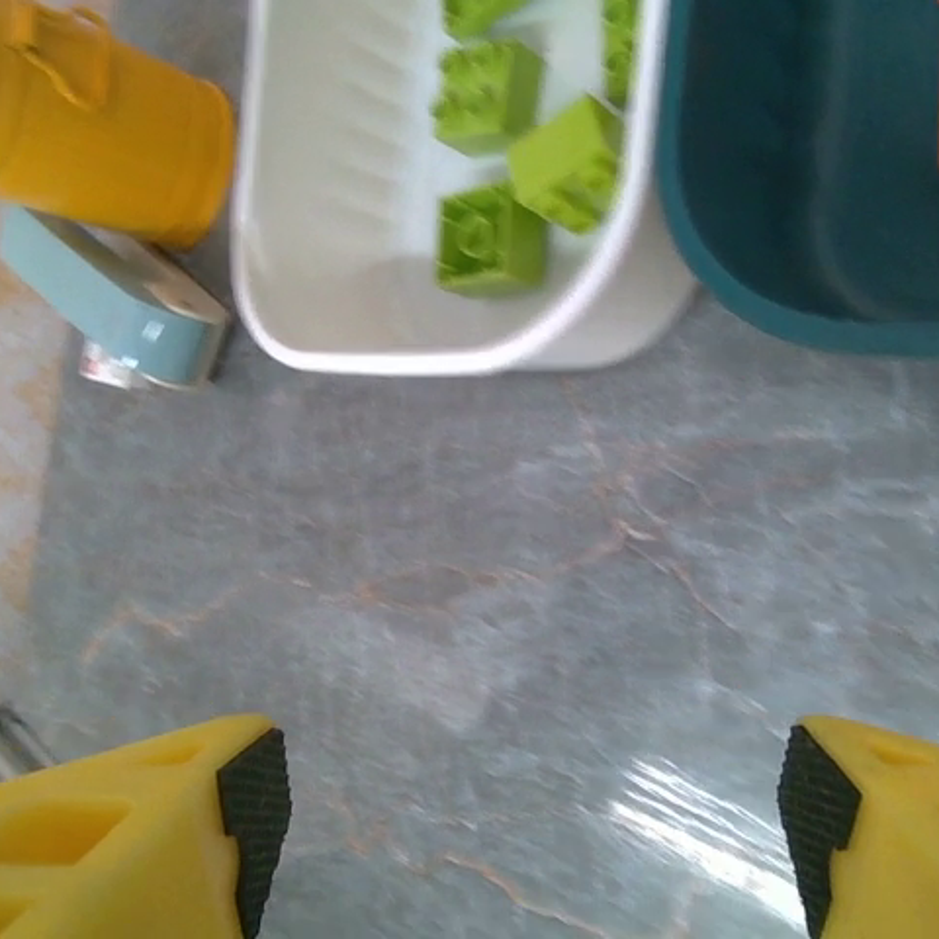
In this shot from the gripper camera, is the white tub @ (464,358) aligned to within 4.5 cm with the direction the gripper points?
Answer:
Yes
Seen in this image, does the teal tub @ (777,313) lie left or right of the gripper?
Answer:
Right
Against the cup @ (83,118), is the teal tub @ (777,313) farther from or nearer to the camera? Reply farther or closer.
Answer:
Closer
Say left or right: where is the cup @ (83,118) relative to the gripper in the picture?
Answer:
Left
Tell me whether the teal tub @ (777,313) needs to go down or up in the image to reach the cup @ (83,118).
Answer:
Up
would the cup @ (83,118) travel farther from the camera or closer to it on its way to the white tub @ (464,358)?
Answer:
Closer
